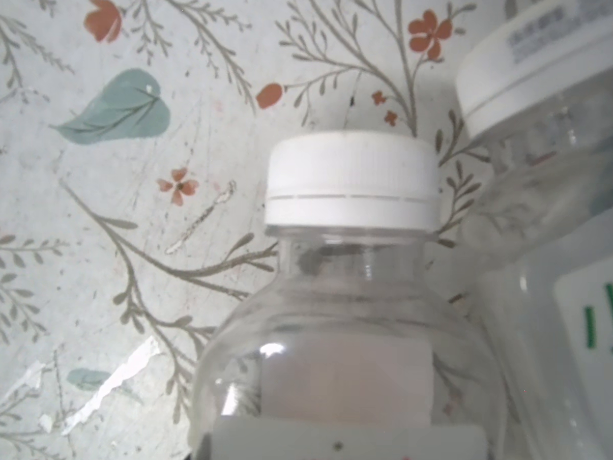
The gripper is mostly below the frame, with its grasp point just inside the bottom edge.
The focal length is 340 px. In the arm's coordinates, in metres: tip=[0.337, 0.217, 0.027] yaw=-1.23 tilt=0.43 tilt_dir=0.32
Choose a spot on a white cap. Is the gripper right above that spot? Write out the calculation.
White cap: at (595, 27)
Going straight down, the gripper lands at: (337, 419)
Offset right in the picture ≈ 0.047 m
Offset up in the picture ≈ 0.091 m
Picture right, in the arm's axes = (cos(yaw), sin(yaw)) = (cos(-1.23), sin(-1.23)) = (0.334, -0.942)
Picture up, in the arm's axes = (-sin(yaw), cos(yaw)) = (0.942, 0.334)
Move = offset right · picture right + offset up · picture up = 0.047 · (0.334, -0.942) + 0.091 · (0.942, 0.334) = (0.101, -0.014) m
Goal = tip + move = (0.337, 0.217) + (0.101, -0.014) = (0.438, 0.203) m
Distance to move = √(0.101² + (-0.014)²) = 0.102 m
Lined up (within 0.02 m)? 0.102 ≥ 0.02, so no
